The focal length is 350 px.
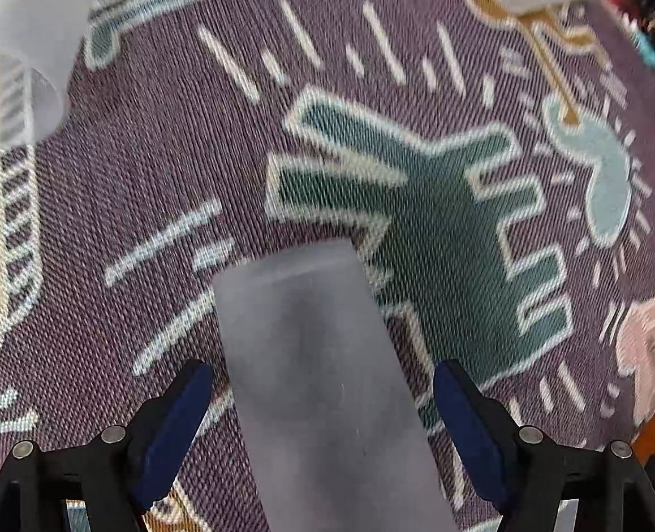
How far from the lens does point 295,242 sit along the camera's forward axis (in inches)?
6.03

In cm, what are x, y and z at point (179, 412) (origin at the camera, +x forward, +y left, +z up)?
(8.1, 4.0, -3.9)

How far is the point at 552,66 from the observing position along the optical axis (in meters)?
0.191

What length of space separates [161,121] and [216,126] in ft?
0.093

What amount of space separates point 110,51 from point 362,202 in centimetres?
16.4

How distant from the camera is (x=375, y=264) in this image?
15.9 cm

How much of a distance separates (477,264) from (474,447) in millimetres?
109

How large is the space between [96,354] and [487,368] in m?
0.199

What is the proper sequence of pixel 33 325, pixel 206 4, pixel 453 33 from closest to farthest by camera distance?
pixel 33 325
pixel 206 4
pixel 453 33

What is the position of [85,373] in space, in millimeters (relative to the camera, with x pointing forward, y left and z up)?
(133, 117, -52)

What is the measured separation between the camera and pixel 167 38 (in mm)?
144

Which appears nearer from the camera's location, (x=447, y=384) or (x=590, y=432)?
(x=447, y=384)

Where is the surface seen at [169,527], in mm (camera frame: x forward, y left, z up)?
(135, 85, -142)

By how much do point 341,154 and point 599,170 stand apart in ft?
0.654

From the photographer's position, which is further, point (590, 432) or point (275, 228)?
point (590, 432)

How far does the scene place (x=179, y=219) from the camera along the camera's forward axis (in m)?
0.144

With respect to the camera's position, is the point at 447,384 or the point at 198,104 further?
the point at 198,104

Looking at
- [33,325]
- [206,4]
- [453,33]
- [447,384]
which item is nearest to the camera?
[447,384]

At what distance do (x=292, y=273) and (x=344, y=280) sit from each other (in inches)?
0.89

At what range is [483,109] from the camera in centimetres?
17.5

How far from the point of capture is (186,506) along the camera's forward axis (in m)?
0.138

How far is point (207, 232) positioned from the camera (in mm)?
147

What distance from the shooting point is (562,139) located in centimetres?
18.7
